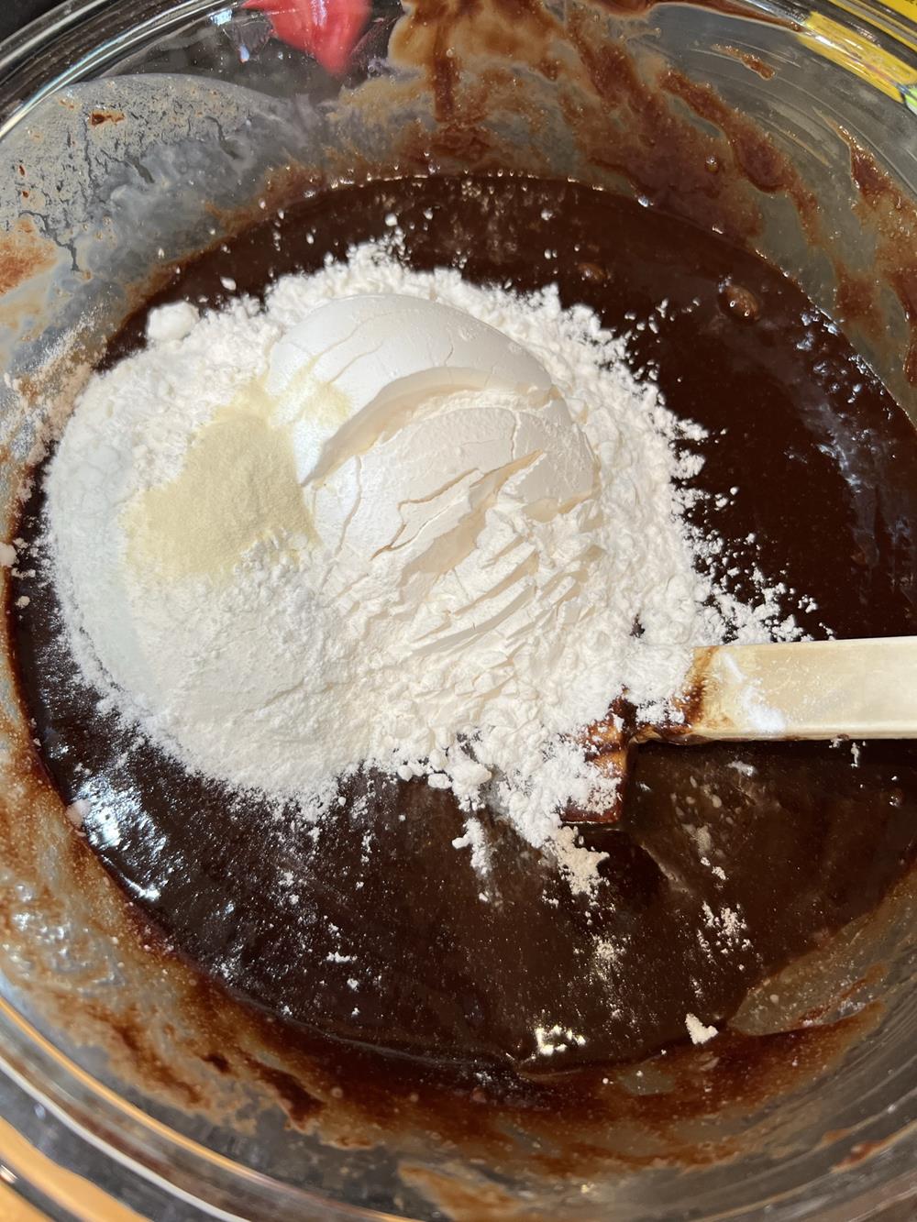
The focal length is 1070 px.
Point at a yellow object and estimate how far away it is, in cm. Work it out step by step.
Pixel: (222, 496)
Opposite edges: (138, 567), (288, 430)
Size in the image = sqrt((288 - 138)**2 + (567 - 430)**2) = 203 px
Actual size ~ 4.0 cm
Distance = focal length * actual size / size in the image = 1070 * 4.0 / 203 = 21.1 cm
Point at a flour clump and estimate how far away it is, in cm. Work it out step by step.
Pixel: (385, 542)
Opposite edges: (48, 492), (762, 615)
Size in the image = sqrt((762 - 48)**2 + (615 - 492)**2) = 725 px
Actual size ~ 14.6 cm
Distance = focal length * actual size / size in the image = 1070 * 14.6 / 725 = 21.5 cm
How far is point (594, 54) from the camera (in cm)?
26.1
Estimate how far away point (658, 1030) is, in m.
0.212
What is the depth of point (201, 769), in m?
0.219
